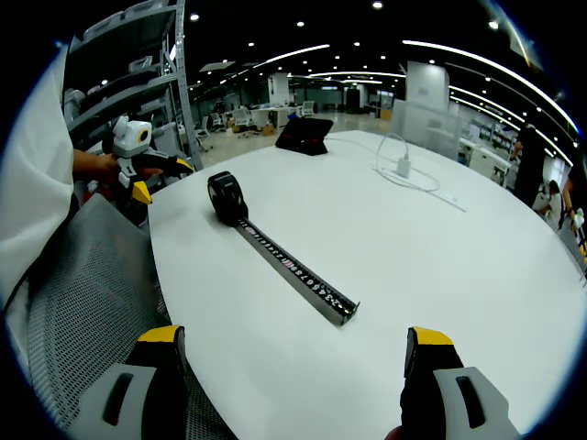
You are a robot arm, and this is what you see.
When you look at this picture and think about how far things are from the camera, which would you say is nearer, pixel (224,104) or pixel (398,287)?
pixel (398,287)
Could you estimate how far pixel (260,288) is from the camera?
22.9 cm
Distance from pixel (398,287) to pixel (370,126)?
438.7 cm
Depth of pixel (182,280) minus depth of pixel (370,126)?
-333.6 cm
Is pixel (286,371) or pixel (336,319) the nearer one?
pixel (286,371)
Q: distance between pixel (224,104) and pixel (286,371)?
637.8 cm
